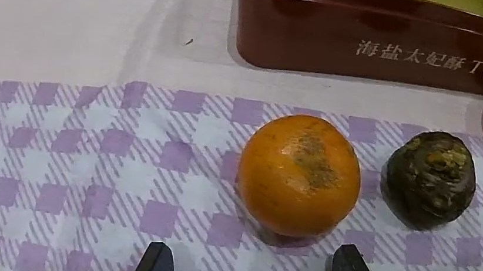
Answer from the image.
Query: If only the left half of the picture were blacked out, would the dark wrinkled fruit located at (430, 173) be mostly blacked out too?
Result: No
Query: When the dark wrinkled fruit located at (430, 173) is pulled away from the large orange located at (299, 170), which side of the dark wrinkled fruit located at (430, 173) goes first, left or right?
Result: Right
